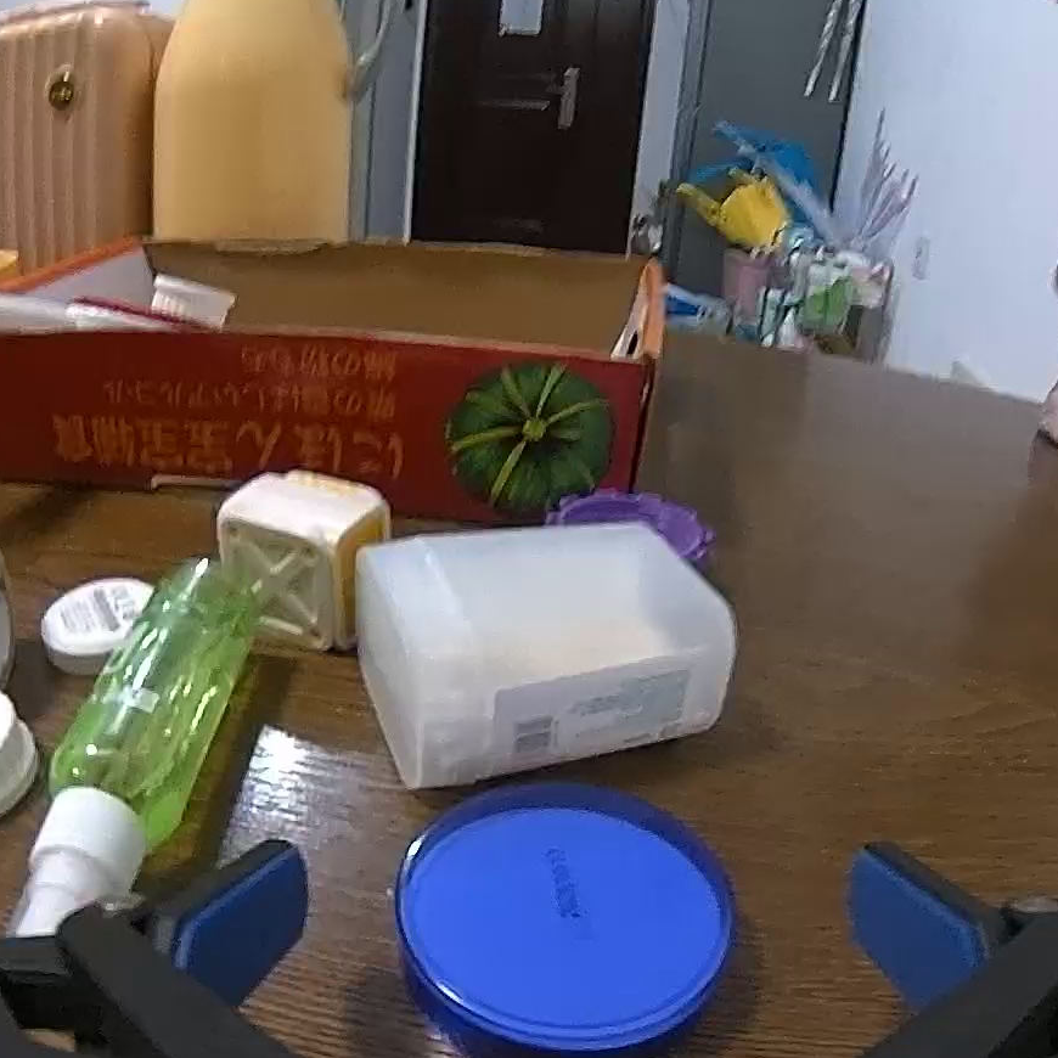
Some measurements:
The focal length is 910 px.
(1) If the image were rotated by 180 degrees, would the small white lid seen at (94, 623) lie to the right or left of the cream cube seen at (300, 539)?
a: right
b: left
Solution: a
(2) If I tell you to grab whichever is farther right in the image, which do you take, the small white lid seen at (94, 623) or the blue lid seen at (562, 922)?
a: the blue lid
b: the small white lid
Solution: a
